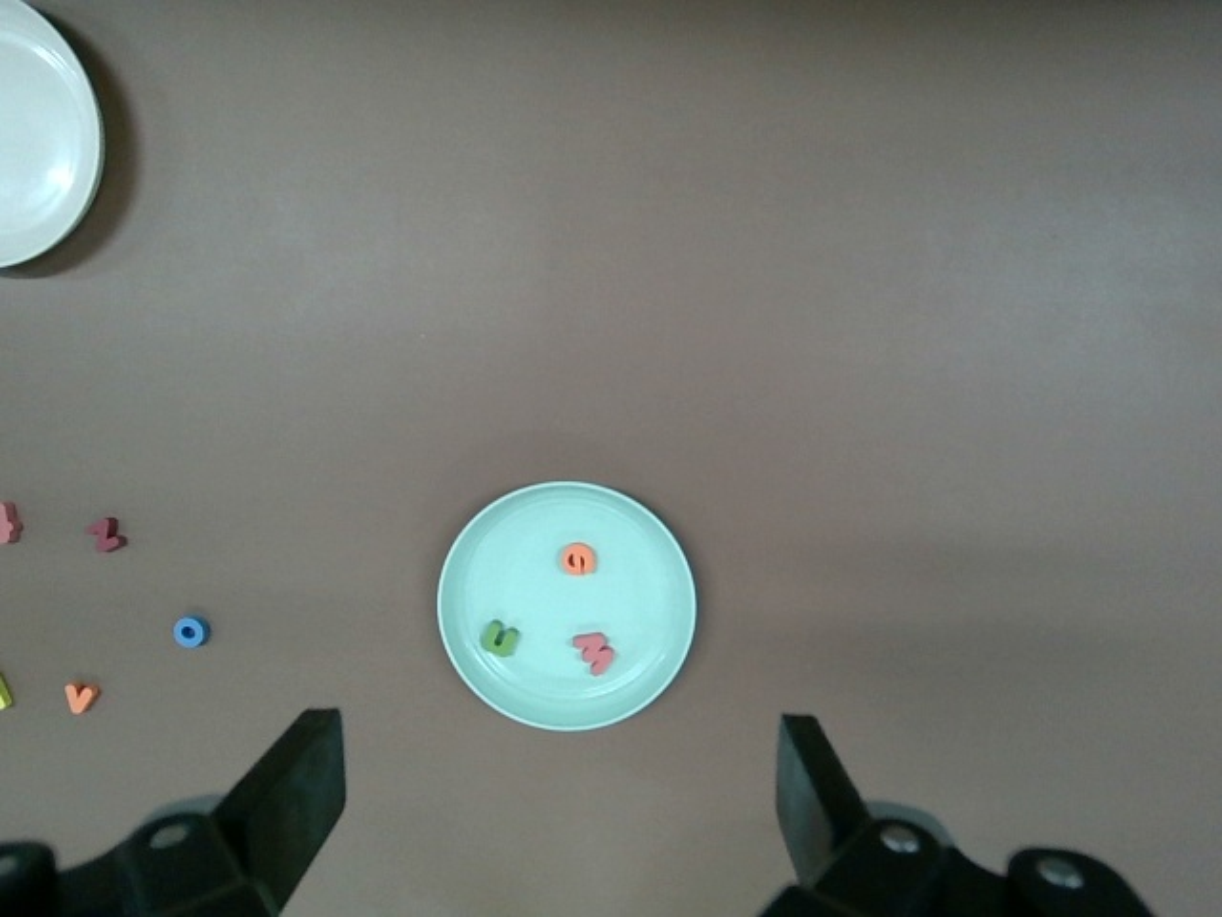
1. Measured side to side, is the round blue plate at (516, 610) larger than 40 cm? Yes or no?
No
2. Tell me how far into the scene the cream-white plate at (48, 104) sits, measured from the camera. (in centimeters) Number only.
54.8
